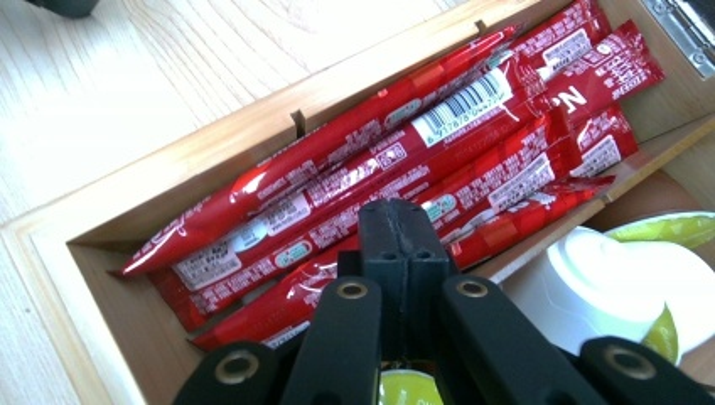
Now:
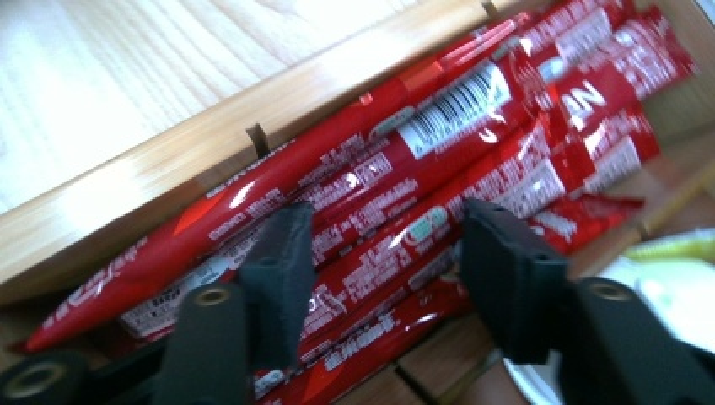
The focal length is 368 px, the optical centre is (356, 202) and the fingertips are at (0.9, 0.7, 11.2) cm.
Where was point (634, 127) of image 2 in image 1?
[615, 126]
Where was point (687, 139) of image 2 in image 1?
[660, 136]
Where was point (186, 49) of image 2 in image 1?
[231, 63]
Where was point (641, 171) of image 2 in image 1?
[620, 163]
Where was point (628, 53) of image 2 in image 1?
[607, 62]
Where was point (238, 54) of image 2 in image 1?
[274, 67]
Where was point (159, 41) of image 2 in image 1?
[211, 56]
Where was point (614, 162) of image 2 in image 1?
[597, 157]
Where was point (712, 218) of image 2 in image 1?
[683, 204]
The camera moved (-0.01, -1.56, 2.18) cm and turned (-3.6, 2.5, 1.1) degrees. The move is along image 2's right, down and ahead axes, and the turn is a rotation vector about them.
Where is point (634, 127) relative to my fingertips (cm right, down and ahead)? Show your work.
Match in image 1: (615, 126)
Lens distortion: small
With the camera's turn undone = (615, 126) rotated by (3.6, -2.5, -1.1) degrees = (594, 99)
Parallax in x = 594 - 634 = -40 px
Pixels from centre = 594 - 356 = 238 px
Depth = (focal length * move right - pixels from centre * move ahead) / parallax = (368 * (-0.01) - 238 * 2.18) / (-40) = (-3.68 - 518.84) / (-40) = -522.52 / (-40) = 13.1 cm
Right of the camera = (x - centre x) * depth / focal length = (634 - 356) * 13.1 / 368 = 9.9 cm
Down from the camera = (y - centre y) * depth / focal length = (127 - 202) * 13.1 / 368 = -2.7 cm
From the fingertips = (right, down, depth) - fingertips = (9.9, -2.7, 13.1) - (0.9, 0.7, 11.2) = (9.0, -3.4, 1.9) cm
If I closed now, would that point be between the fingertips? no
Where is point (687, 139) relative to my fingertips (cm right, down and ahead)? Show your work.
Match in image 1: (660, 136)
Lens distortion: small
With the camera's turn undone = (660, 136) rotated by (3.6, -2.5, -1.1) degrees = (636, 109)
Parallax in x = 636 - 687 = -51 px
Pixels from centre = 636 - 356 = 280 px
Depth = (focal length * move right - pixels from centre * move ahead) / parallax = (368 * (-0.01) - 280 * 2.18) / (-51) = (-3.68 - 610.4) / (-51) = -614.08 / (-51) = 12.0 cm
Right of the camera = (x - centre x) * depth / focal length = (687 - 356) * 12.0 / 368 = 10.8 cm
Down from the camera = (y - centre y) * depth / focal length = (139 - 202) * 12.0 / 368 = -2.1 cm
From the fingertips = (right, down, depth) - fingertips = (10.8, -2.1, 12.0) - (0.9, 0.7, 11.2) = (9.9, -2.8, 0.8) cm
If I closed now, would that point be between the fingertips? no
